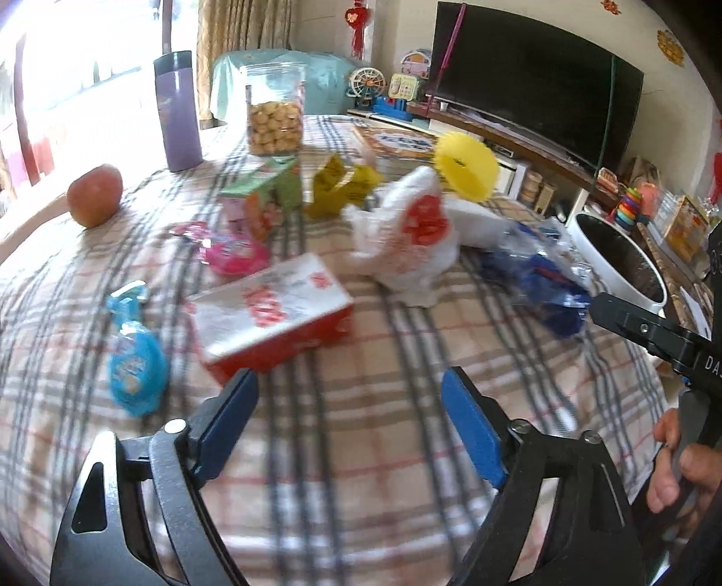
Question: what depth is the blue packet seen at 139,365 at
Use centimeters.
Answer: 12.3 cm

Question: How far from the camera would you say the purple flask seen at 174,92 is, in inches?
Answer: 10.1 in

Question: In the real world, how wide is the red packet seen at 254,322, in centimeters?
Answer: 5.3 cm

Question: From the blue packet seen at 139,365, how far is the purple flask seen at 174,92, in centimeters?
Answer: 37.6 cm

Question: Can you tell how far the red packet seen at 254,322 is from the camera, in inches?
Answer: 5.3 in

